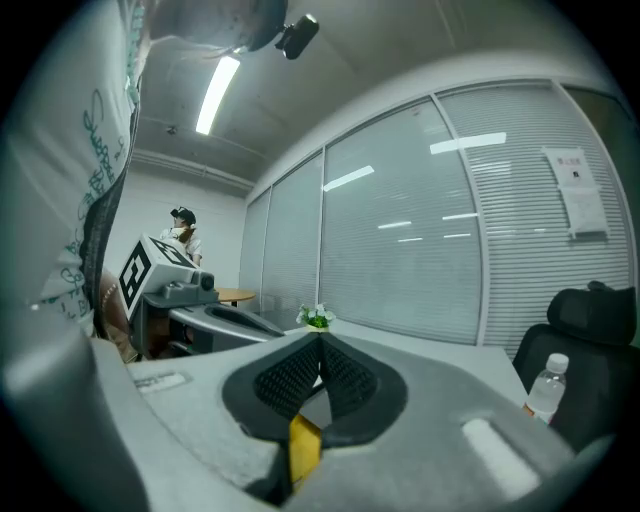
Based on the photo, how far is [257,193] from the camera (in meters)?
2.788

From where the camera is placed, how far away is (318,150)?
5.093 ft

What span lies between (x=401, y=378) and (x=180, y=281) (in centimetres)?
19.8

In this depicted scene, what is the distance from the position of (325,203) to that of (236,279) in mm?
2620

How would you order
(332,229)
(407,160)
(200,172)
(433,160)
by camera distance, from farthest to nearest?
(200,172) → (332,229) → (407,160) → (433,160)

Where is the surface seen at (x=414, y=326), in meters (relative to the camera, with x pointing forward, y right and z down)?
(0.734, 0.538, 0.385)

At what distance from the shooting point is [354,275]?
107.1 centimetres

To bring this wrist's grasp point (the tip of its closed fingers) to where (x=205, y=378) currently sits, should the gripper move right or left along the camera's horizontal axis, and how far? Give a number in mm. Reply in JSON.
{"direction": "left", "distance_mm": 36}

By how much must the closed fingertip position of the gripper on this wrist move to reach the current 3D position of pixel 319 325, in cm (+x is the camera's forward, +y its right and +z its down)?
(57.0, 0.7, 26.2)

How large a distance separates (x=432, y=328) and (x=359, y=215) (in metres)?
0.885

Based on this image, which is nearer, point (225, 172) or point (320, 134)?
point (320, 134)

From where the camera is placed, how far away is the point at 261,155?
2694 mm

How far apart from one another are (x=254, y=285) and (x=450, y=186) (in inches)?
102.64

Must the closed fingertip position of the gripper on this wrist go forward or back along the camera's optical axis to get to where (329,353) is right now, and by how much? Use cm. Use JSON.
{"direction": "back", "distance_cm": 2.0}

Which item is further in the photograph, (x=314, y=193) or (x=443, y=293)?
(x=314, y=193)

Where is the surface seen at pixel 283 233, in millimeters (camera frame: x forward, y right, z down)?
(1859, -453, -315)

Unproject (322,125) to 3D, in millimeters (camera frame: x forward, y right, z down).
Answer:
(1605, 39, -1744)

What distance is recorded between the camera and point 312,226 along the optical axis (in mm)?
1477

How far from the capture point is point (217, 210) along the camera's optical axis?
2898 mm

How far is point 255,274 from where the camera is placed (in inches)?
92.38

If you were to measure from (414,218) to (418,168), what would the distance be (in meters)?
0.358

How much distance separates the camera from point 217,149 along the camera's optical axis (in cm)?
258.6

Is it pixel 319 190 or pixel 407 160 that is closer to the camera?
pixel 407 160

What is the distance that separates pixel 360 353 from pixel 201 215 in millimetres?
3762

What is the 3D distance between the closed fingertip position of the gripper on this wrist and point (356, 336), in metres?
0.785

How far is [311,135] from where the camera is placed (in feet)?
5.701

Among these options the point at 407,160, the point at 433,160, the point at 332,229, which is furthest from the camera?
the point at 332,229
